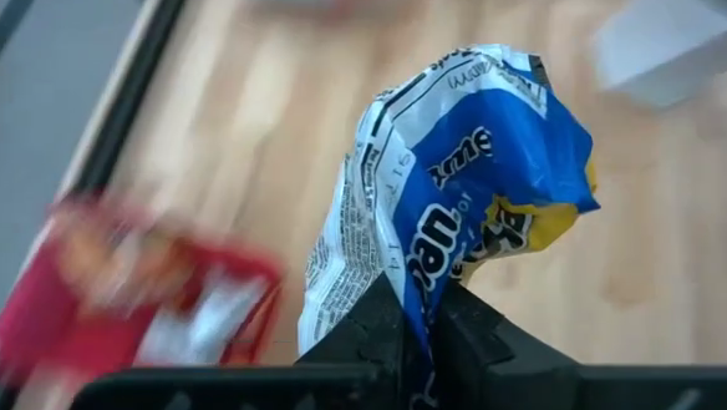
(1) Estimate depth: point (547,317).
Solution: As far as I can tell, point (547,317) is 38.0 cm from the camera.
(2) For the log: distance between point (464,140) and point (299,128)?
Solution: The Euclidean distance from point (464,140) to point (299,128) measures 35.7 cm.
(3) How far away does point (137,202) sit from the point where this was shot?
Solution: Along the camera's viewing axis, point (137,202) is 39.4 cm out.
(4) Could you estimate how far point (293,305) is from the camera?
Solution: Point (293,305) appears at a camera distance of 37.1 cm.
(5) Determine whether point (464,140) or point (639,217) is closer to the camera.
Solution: Between point (639,217) and point (464,140), the nearer to the camera turns out to be point (464,140).
